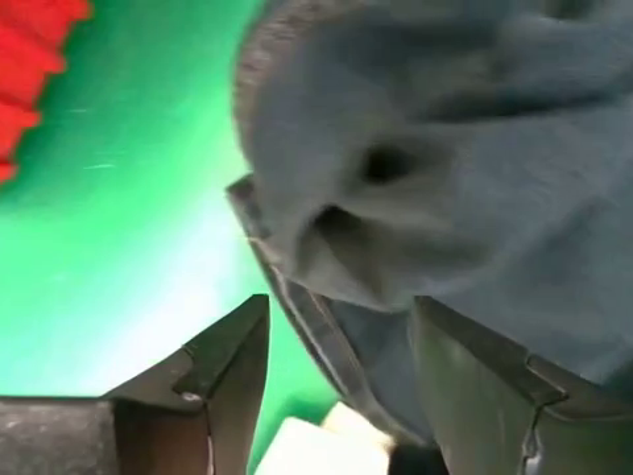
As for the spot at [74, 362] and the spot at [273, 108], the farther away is the spot at [74, 362].
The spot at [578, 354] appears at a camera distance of 9.3 inches.
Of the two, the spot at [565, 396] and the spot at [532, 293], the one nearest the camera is the spot at [565, 396].
